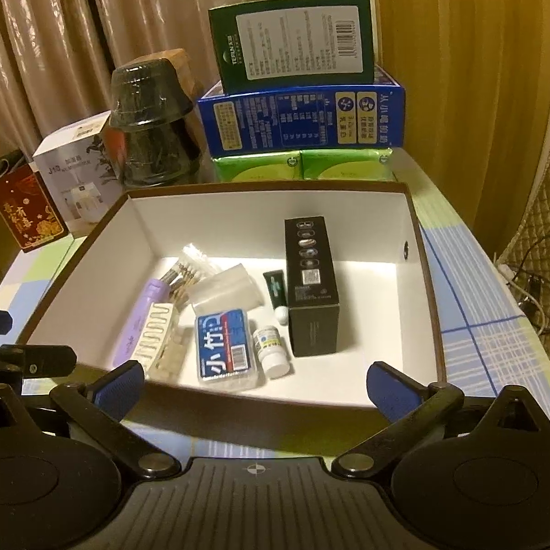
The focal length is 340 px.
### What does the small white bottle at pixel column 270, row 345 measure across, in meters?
0.027 m

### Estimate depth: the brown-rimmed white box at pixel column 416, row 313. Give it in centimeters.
26.7 cm

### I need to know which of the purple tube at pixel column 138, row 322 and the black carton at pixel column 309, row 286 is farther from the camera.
the purple tube

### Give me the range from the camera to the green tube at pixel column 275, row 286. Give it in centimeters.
39.3 cm

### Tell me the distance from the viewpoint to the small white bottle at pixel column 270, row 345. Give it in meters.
0.323 m

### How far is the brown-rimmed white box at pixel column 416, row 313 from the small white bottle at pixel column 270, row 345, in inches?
5.5 in

